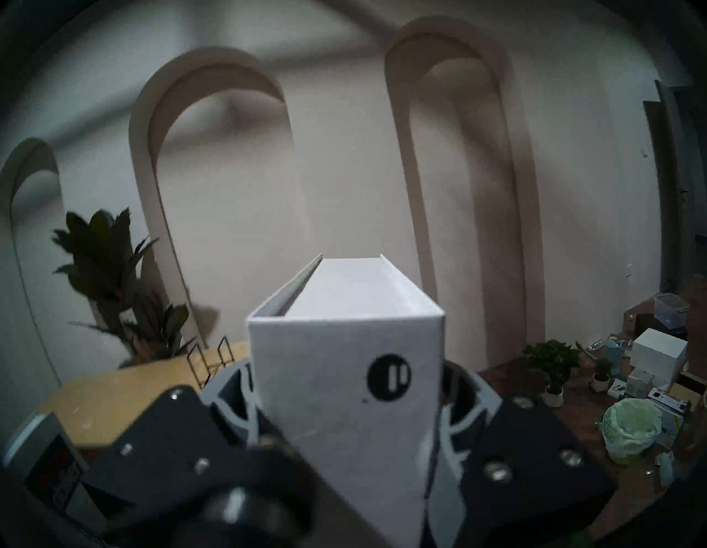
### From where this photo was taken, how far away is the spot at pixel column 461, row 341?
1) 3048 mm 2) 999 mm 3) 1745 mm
3

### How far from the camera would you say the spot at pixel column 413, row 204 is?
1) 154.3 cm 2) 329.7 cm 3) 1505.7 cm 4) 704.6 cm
1

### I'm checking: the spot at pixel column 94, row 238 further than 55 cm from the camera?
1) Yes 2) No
1

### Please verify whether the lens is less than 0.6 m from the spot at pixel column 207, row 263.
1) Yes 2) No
2

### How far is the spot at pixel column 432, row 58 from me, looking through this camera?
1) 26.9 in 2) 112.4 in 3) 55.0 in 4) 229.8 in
3

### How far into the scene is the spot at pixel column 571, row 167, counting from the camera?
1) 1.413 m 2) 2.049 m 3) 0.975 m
1

